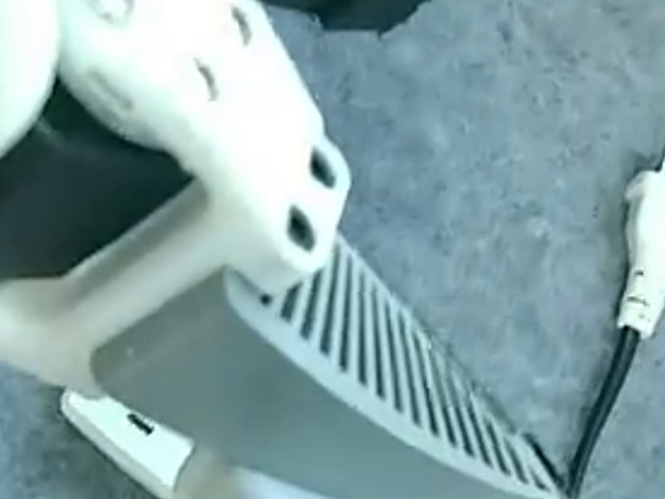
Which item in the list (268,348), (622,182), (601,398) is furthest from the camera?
(622,182)

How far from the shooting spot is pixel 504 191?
282 millimetres

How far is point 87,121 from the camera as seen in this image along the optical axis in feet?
0.350

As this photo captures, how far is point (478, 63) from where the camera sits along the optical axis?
0.965 feet

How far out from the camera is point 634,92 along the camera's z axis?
0.969 ft

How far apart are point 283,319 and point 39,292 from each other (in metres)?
0.027

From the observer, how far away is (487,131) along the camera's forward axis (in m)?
0.288

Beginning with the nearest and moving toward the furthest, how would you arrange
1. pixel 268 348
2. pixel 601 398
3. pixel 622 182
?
1. pixel 268 348
2. pixel 601 398
3. pixel 622 182

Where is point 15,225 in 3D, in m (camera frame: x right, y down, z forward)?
(-0.032, -0.002, 0.111)

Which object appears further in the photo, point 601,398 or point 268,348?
point 601,398

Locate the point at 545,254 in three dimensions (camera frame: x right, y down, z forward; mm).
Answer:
(55, 1, 277)

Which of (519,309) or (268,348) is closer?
(268,348)

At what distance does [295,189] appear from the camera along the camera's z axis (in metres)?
0.114

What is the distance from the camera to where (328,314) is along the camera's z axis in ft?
0.421

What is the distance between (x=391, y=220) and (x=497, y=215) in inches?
1.09

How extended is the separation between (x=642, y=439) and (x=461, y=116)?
3.76 inches

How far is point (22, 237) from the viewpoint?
113mm

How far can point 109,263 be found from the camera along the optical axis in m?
0.118

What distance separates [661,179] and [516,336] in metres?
0.054

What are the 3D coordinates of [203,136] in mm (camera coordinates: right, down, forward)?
(-12, -11, 108)

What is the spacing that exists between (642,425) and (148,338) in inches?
7.10

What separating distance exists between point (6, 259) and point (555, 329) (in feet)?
0.593
